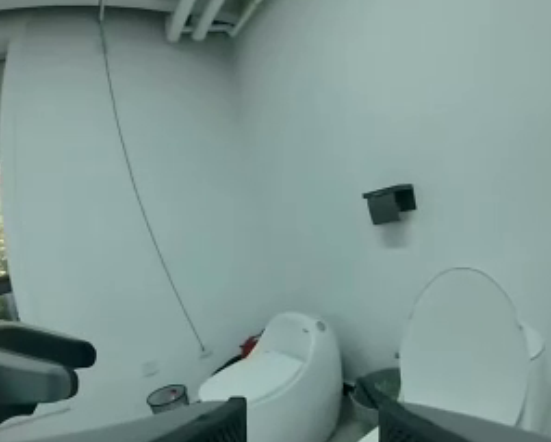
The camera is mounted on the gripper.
the spot at pixel 355,8/the spot at pixel 538,405 farther from lens: The spot at pixel 355,8
the spot at pixel 499,283 camera distance: 29.7 in
the spot at pixel 141,95 camera range: 70.1 in
est. distance the spot at pixel 379,329 to the spot at pixel 141,95: 79.7 in
viewer distance to the spot at pixel 485,41: 28.8 in
depth of the spot at pixel 258,208: 78.8 in
depth of the spot at pixel 379,329: 47.6 in
point-to-point distance the spot at pixel 538,405–the spot at pixel 258,208: 72.3 in
